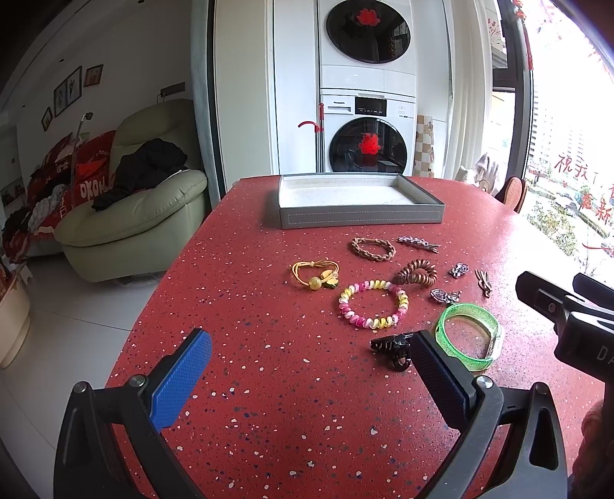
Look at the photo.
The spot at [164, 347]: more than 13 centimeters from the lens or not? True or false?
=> True.
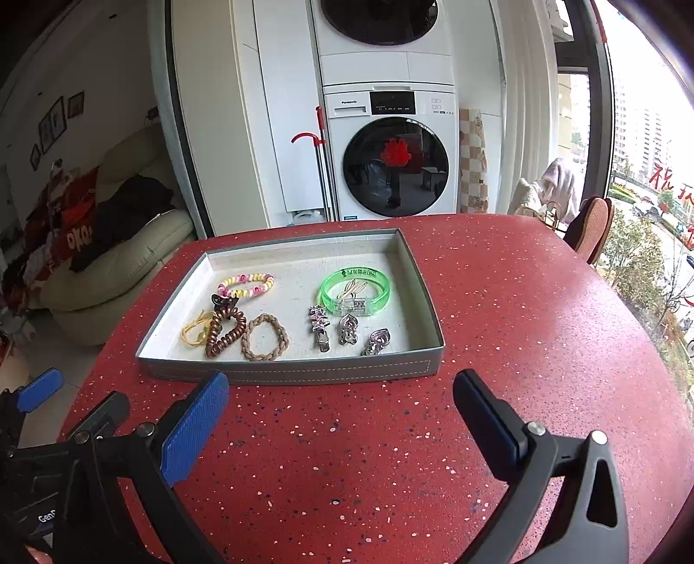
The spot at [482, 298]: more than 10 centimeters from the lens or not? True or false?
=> True.
